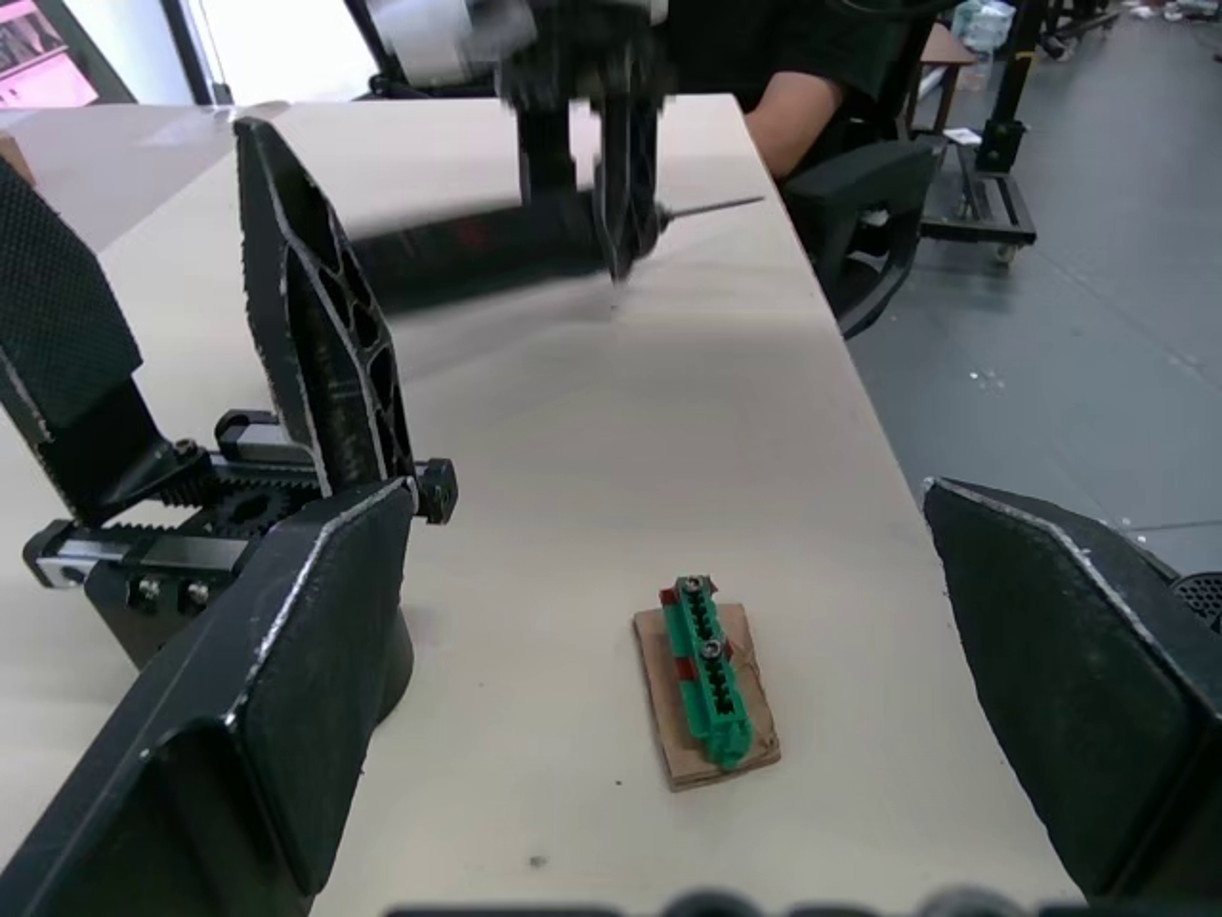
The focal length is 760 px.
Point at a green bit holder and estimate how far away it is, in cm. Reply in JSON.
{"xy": [718, 721], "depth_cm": 16.7}
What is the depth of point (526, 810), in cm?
16.9
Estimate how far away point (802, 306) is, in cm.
34.3
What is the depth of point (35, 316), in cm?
13.3
